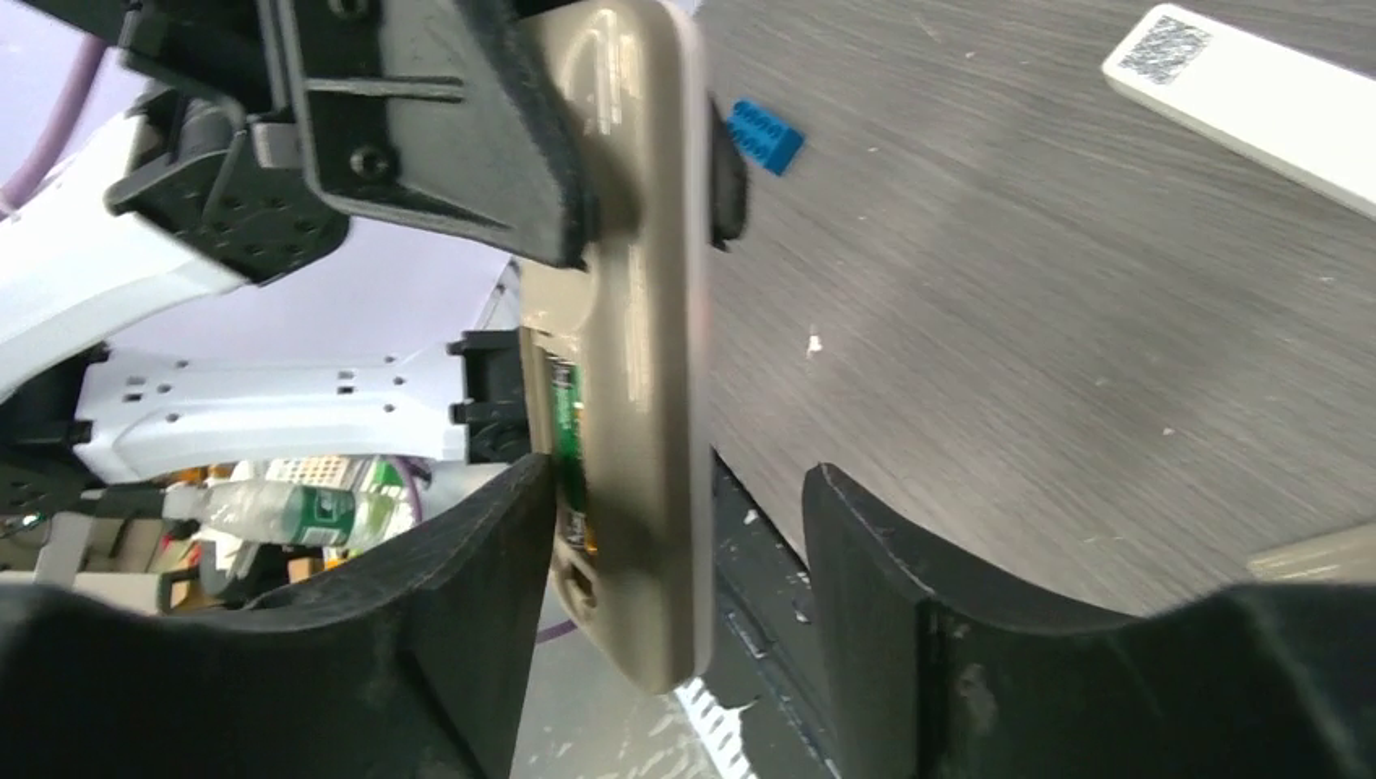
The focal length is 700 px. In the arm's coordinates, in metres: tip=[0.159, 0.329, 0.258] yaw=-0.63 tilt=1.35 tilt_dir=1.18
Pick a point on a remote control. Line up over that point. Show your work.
Remote control: pixel (625, 325)
Going straight down, the gripper lands at: (677, 471)
Error right in the image ~ 0.024 m (as if seen from straight overhead; perspective puts the point's pixel left of the landing spot)
Error up in the image ~ 0.014 m
Image right, in the arm's axes = (cos(yaw), sin(yaw)) = (cos(-0.63), sin(-0.63)) = (0.808, -0.589)
Image up, in the arm's axes = (-sin(yaw), cos(yaw)) = (0.589, 0.808)
Move = error right * image right + error up * image up = 0.024 * (0.808, -0.589) + 0.014 * (0.589, 0.808) = (0.028, -0.003) m
Target = tip + move = (0.159, 0.329) + (0.028, -0.003) = (0.187, 0.326) m
Length of the move = sqrt(0.028**2 + (-0.003)**2) = 0.028 m
Already lined up (within 0.02 m)? 0.028 >= 0.02, so no
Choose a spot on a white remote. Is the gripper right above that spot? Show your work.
White remote: pixel (1258, 98)
Going straight down, the gripper lands at: (677, 471)
Error right in the image ~ 0.106 m
Error up in the image ~ 0.171 m
Image right, in the arm's axes = (cos(yaw), sin(yaw)) = (cos(-0.63), sin(-0.63)) = (0.808, -0.589)
Image up, in the arm's axes = (-sin(yaw), cos(yaw)) = (0.589, 0.808)
Move = error right * image right + error up * image up = 0.106 * (0.808, -0.589) + 0.171 * (0.589, 0.808) = (0.186, 0.076) m
Target = tip + move = (0.159, 0.329) + (0.186, 0.076) = (0.345, 0.405) m
Length of the move = sqrt(0.186**2 + 0.076**2) = 0.201 m
Lined up (within 0.02 m)? 0.201 >= 0.02, so no
